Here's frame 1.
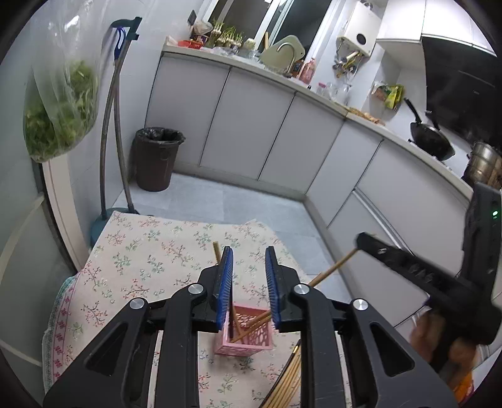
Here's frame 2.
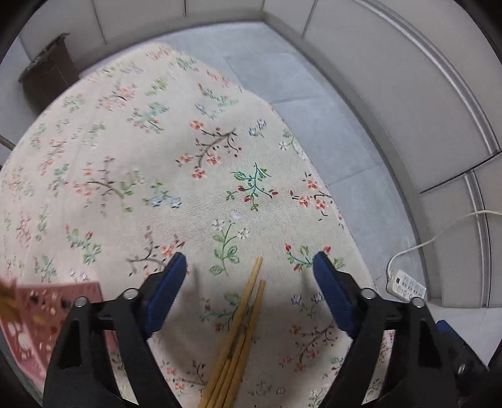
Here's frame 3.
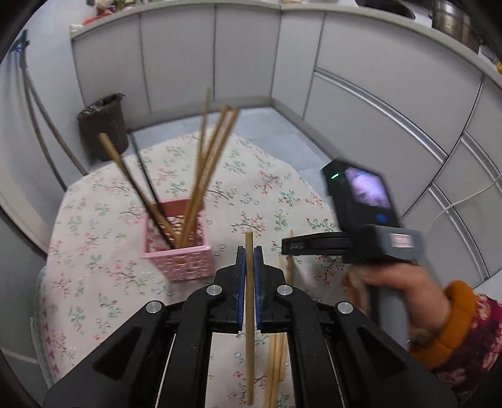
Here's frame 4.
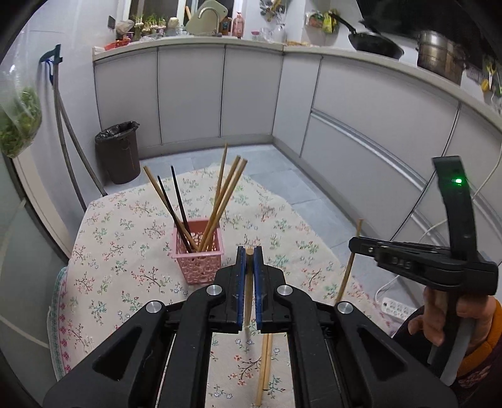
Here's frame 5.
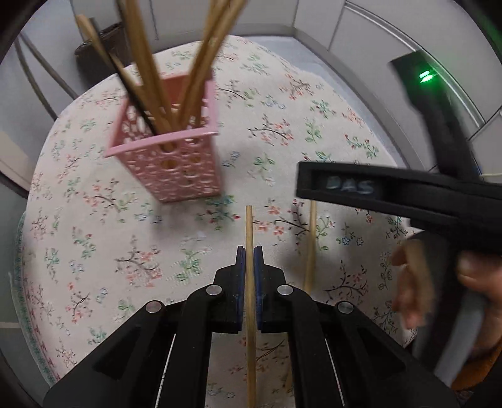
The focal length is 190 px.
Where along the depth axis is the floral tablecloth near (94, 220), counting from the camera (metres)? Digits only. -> 0.189
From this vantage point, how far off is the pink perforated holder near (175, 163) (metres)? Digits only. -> 0.153
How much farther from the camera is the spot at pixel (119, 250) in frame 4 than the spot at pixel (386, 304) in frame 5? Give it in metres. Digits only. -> 0.178
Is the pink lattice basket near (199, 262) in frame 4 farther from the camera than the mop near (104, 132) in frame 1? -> Nope.
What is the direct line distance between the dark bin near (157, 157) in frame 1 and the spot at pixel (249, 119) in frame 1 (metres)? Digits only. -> 0.570
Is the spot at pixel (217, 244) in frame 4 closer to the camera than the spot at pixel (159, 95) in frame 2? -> Nope.
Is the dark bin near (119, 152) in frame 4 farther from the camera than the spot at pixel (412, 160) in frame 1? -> Yep.
